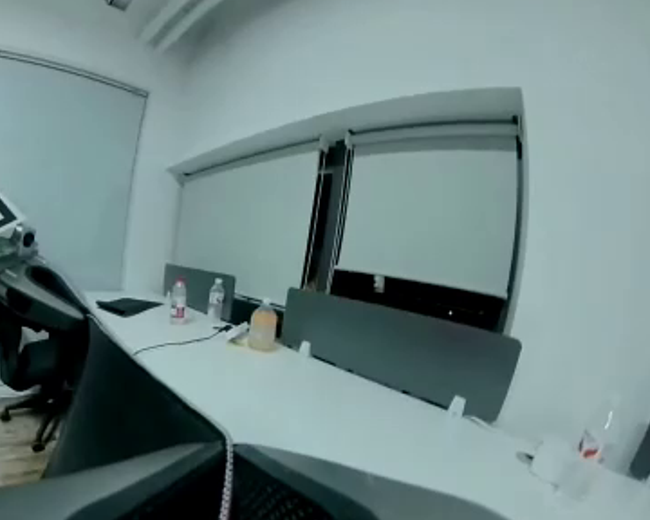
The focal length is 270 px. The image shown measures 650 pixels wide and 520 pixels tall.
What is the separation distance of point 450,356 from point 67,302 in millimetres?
865

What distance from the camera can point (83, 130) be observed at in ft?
4.261

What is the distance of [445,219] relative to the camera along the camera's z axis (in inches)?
42.48

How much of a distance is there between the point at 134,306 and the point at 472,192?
5.201ft

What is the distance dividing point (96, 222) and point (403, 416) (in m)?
1.987

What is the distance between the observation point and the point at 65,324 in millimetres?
182

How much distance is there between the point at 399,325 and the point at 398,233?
1.447 feet

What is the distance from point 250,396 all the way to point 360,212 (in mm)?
911

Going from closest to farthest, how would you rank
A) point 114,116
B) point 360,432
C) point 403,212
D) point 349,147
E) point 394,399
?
1. point 360,432
2. point 394,399
3. point 403,212
4. point 349,147
5. point 114,116

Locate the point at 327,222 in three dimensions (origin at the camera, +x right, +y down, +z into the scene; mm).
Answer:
(15, -173, 1331)

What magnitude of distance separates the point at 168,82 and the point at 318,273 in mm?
1929

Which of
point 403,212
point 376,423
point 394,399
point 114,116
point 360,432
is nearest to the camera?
point 360,432

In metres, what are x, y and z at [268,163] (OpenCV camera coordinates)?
(-0.291, -0.541, 1.496)

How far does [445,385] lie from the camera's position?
74.8cm

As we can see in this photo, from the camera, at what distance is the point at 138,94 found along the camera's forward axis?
1603 mm

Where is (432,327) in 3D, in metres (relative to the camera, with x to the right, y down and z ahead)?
(0.313, 0.182, 0.792)

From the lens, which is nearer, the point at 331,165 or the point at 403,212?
the point at 403,212

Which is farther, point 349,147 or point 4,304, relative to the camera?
point 349,147

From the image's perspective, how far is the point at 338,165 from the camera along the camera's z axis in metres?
1.340

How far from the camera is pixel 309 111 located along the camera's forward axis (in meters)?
1.221

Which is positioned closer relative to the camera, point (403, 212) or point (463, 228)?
point (463, 228)

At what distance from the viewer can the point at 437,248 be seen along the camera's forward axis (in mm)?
1078

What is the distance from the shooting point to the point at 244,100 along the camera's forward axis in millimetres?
1478
